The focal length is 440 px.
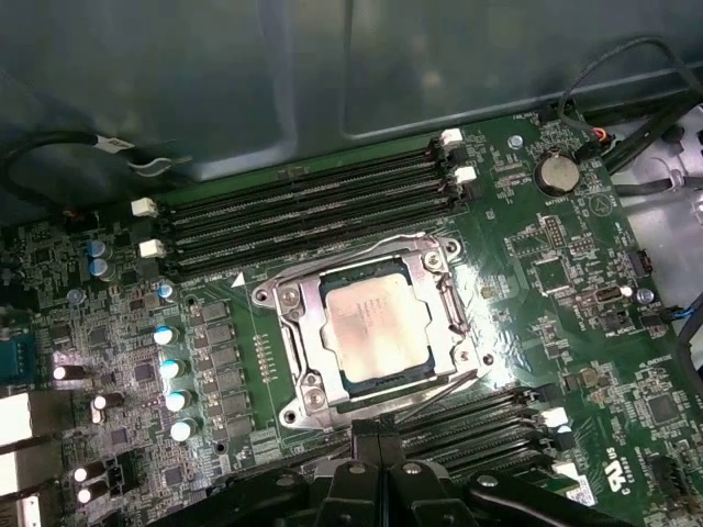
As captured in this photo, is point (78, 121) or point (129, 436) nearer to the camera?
point (78, 121)

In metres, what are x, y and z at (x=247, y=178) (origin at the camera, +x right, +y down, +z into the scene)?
(-0.050, -0.044, 0.216)

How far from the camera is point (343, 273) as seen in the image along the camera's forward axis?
205mm

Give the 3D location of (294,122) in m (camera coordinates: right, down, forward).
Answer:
(-0.024, -0.064, 0.193)

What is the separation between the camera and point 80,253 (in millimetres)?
203

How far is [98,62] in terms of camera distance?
0.439 ft

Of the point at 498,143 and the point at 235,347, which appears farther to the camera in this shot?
the point at 498,143

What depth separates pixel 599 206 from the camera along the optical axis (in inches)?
8.85

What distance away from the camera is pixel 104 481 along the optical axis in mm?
175

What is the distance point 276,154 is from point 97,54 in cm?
9.4

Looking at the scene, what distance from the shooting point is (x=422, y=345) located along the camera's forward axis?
19.5 centimetres

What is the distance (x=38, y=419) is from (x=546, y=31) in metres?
0.252

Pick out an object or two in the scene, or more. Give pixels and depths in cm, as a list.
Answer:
- cpu cover [317, 379]: 19.4 cm

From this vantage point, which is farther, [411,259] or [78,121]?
[411,259]

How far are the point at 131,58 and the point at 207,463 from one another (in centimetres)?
15.8

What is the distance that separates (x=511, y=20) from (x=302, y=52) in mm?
81

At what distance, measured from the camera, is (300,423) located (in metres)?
0.190

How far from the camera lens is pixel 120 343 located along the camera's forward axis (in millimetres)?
195
